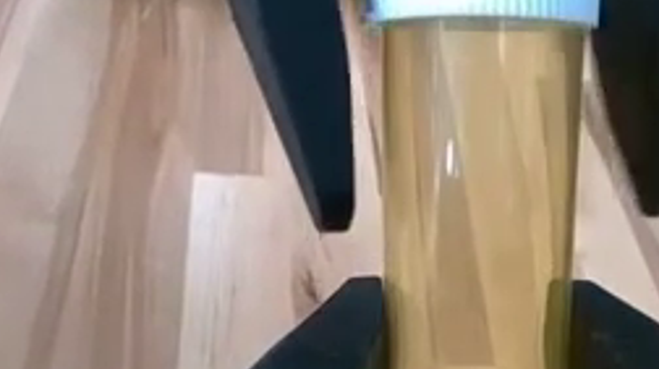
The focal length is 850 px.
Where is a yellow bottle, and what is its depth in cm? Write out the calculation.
Location: (487, 11)
Endpoints: (385, 240), (571, 240)
Size in pixels = 571 − 385 = 186 px
True size ≈ 2.1 cm
Depth = focal length × true size ÷ size in pixels = 850 × 2.1 ÷ 186 = 9.6 cm
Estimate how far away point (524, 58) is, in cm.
9.1
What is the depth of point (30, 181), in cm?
36.3
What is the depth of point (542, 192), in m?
0.094
